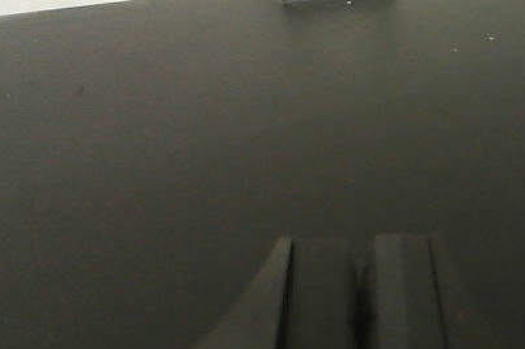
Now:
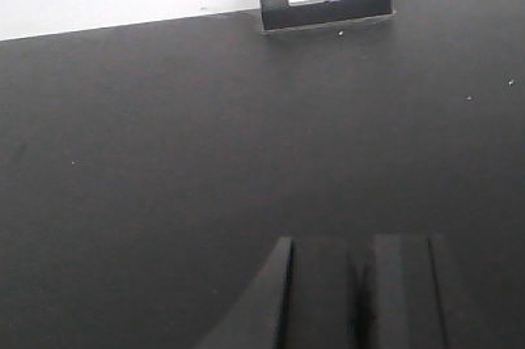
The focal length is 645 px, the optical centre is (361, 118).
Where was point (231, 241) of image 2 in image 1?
[256, 150]
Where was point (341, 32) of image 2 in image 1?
[349, 2]
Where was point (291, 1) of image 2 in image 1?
out of view
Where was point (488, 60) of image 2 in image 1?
[474, 23]
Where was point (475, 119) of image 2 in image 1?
[458, 66]
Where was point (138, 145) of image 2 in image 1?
[177, 86]
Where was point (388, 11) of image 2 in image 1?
out of view
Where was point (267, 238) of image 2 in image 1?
[285, 147]
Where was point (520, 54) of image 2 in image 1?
[502, 17]
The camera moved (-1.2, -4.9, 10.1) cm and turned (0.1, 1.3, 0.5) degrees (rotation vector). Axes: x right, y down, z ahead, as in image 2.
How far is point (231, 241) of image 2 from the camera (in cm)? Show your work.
In image 1: (256, 150)
Lens distortion: small
Corrected for the turn = (256, 150) rotated by (-0.1, -1.3, -0.5) degrees = (241, 152)
Shift in y = 152 - 241 = -89 px
Pixels from centre = 152 - 118 = 34 px
Depth = (focal length · move down - pixels from centre · move ahead) / shift = (645 · (-4.9) - 34 · 10.1) / (-89) = (-3160.5 - 343.4) / (-89) = -3503.9 / (-89) = 39.4 cm
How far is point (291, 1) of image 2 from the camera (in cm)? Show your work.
In image 1: out of view, so can't triangulate
Estimated depth ≈ 72.5 cm
